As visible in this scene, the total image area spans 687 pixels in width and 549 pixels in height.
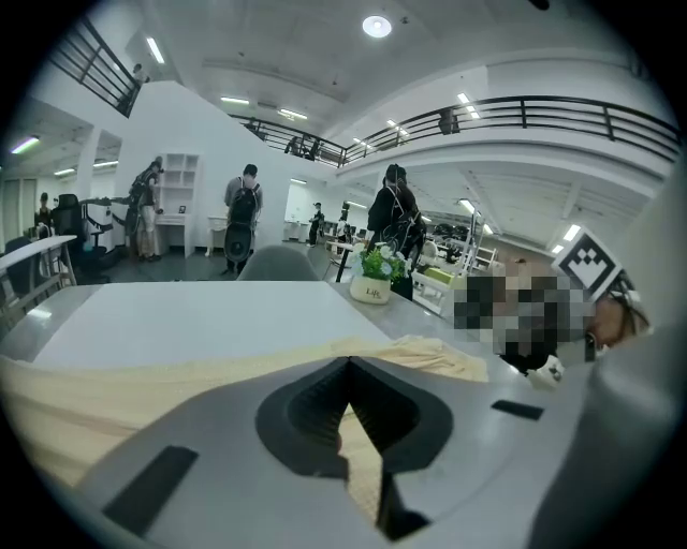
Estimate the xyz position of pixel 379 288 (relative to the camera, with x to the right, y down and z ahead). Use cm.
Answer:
(10.1, 3.7, 47.1)

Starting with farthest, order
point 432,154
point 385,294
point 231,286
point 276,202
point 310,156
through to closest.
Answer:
point 310,156, point 276,202, point 432,154, point 385,294, point 231,286

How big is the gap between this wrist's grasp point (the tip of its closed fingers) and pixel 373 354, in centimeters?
18.7

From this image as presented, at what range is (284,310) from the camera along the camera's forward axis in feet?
1.178

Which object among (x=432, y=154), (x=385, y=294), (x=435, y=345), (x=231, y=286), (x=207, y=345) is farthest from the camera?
(x=432, y=154)

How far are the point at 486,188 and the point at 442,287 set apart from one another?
8.017 feet

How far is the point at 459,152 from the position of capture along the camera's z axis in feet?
5.708

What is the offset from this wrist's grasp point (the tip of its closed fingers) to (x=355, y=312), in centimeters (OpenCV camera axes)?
(2.0, 4.2, 30.8)

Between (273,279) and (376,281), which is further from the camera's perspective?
(273,279)

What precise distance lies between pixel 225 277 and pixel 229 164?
2.327 meters

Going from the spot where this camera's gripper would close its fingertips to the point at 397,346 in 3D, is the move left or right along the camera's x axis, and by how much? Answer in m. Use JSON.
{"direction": "right", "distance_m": 0.093}

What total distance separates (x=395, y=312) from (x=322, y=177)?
569.3 centimetres

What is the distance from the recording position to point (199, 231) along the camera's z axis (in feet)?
8.417

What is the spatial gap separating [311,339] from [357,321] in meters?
0.131

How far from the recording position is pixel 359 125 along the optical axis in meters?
5.198

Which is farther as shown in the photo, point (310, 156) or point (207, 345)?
point (310, 156)

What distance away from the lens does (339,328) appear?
33.8 cm

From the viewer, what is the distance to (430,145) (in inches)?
80.32

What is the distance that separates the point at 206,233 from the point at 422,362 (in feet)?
13.027

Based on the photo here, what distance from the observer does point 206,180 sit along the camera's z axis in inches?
90.23

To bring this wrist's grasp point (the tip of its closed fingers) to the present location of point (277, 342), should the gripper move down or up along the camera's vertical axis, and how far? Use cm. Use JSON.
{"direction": "down", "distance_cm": 6.3}

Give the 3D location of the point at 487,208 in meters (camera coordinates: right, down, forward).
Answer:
(3.574, -1.707, 3.111)

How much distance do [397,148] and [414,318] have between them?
3567 millimetres

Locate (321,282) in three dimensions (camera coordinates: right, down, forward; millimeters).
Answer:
(-83, 22, 562)

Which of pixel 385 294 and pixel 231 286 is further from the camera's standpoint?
pixel 385 294

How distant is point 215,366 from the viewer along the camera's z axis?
177 millimetres

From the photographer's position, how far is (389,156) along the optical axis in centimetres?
286.8
